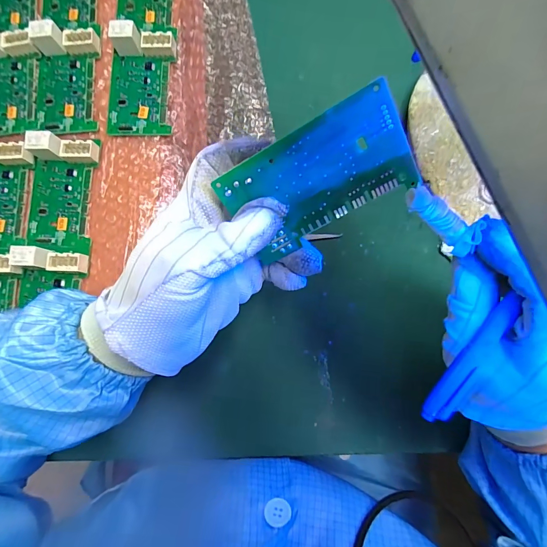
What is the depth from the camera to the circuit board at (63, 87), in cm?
31.5
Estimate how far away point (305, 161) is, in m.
0.185
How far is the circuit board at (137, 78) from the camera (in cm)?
31.3
